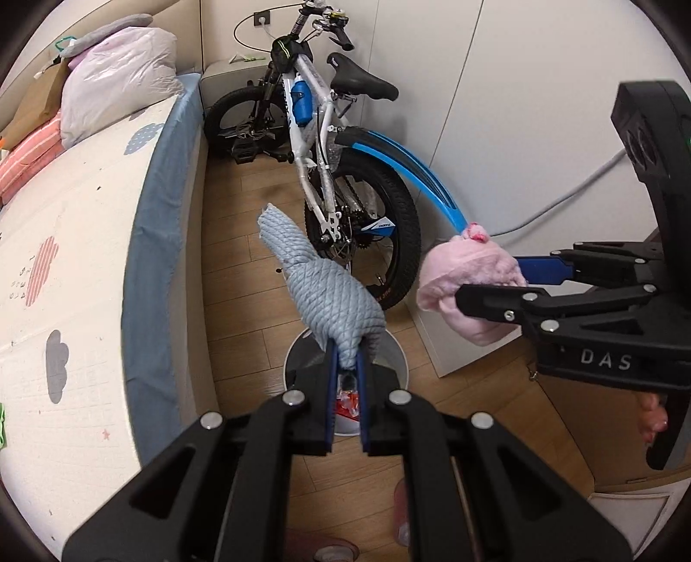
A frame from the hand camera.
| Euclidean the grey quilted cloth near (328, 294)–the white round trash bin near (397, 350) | 15.4 inches |
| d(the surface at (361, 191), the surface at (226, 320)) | 21.6 inches |
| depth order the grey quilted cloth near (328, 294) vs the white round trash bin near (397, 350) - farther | the white round trash bin |
